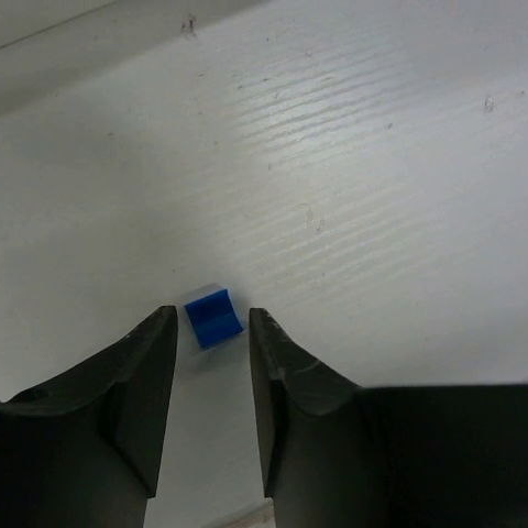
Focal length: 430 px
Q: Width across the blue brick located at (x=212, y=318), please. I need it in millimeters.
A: Probably around 16 mm.
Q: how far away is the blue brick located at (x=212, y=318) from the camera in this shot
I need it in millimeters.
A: The blue brick located at (x=212, y=318) sits about 149 mm away.
